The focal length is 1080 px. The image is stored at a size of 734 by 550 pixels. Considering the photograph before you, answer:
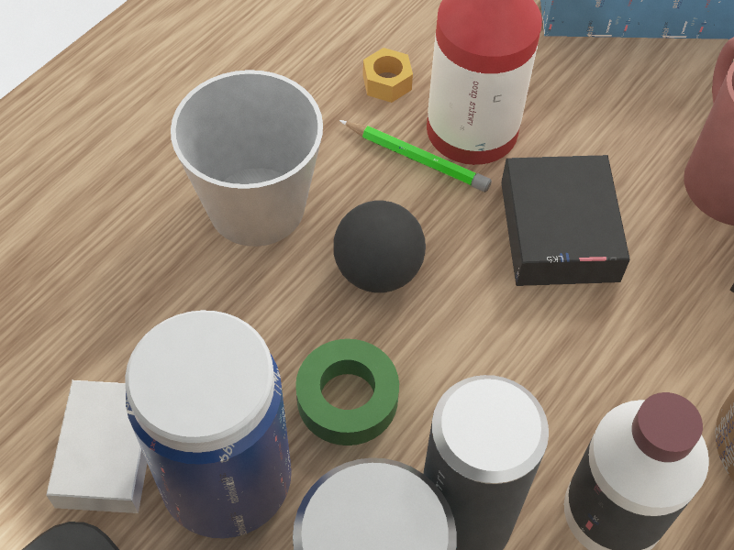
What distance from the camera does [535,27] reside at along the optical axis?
2.121ft

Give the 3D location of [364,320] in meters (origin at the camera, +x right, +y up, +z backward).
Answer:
(-0.001, -0.028, -0.665)

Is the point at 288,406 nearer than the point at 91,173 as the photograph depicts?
Yes

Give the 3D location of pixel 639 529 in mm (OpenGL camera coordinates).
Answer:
(138, -129, -544)

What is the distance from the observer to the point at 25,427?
62.4 centimetres

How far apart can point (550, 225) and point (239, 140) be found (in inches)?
8.14

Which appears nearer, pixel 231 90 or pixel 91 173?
pixel 231 90

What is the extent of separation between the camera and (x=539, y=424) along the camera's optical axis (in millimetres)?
485

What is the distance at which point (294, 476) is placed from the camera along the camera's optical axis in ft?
2.004

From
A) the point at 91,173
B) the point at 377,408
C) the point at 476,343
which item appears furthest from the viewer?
the point at 91,173

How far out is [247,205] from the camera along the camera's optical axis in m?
0.637

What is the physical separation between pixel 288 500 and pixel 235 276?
0.153 meters

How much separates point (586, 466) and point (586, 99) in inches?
12.30

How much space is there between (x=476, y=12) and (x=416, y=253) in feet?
0.479

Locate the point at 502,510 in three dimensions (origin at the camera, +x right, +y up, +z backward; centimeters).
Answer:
(6.4, -11.1, -50.8)

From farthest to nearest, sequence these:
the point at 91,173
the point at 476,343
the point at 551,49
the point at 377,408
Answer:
the point at 551,49
the point at 91,173
the point at 476,343
the point at 377,408

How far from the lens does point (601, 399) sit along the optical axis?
0.639 m

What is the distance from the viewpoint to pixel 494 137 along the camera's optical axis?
0.707 m

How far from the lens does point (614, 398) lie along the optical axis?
640 millimetres

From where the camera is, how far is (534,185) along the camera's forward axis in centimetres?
68.6

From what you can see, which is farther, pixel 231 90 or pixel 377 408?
pixel 231 90

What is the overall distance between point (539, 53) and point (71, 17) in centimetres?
135.9

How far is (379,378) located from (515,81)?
203 mm
